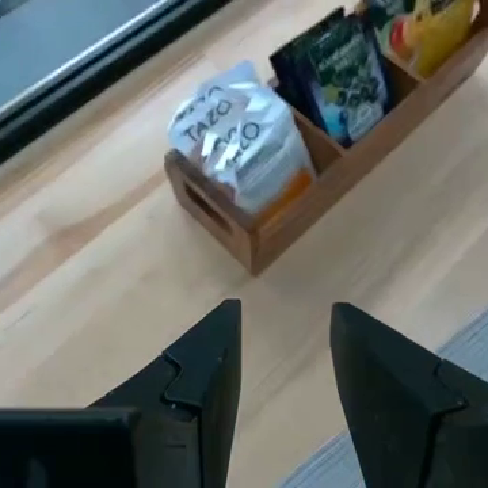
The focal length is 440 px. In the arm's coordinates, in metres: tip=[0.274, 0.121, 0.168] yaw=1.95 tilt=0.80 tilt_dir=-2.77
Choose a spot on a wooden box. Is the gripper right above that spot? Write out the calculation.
Wooden box: pixel (279, 220)
Spot straight below the gripper: (271, 403)
Gap right in the picture ≈ 0.005 m
Gap up in the picture ≈ 0.093 m
Picture right, in the arm's axes = (cos(yaw), sin(yaw)) = (cos(1.95), sin(1.95)) = (-0.370, 0.929)
Picture up, in the arm's axes = (-sin(yaw), cos(yaw)) = (-0.929, -0.370)
Move = gap right × picture right + gap up × picture up = 0.005 × (-0.370, 0.929) + 0.093 × (-0.929, -0.370) = (-0.088, -0.030) m
Target = tip + move = (0.274, 0.121) + (-0.088, -0.030) = (0.186, 0.091) m
Distance to move = √((-0.088)² + (-0.030)²) = 0.093 m
Lined up (within 0.02 m)? 0.093 ≥ 0.02, so no
